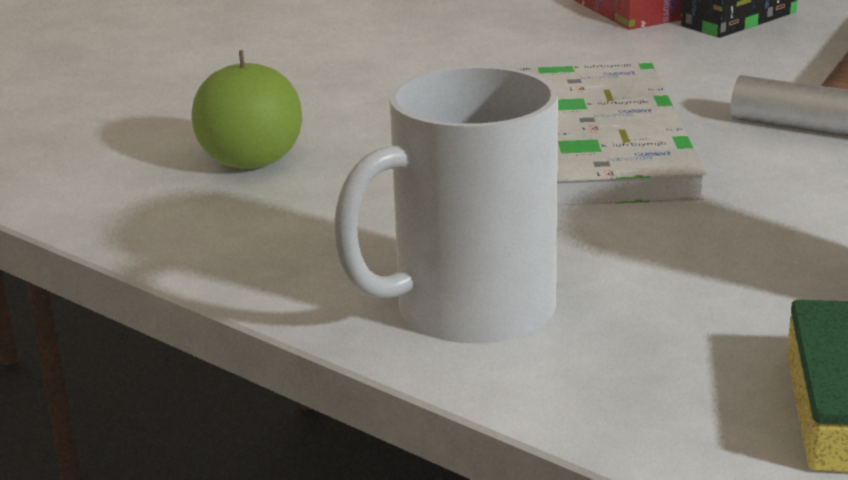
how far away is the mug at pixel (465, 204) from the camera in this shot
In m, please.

0.621 m.

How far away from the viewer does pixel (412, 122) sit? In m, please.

0.616 m.

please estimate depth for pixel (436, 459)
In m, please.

0.616 m.

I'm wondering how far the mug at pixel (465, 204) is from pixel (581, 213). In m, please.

0.162 m.

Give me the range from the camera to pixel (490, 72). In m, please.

0.668 m.

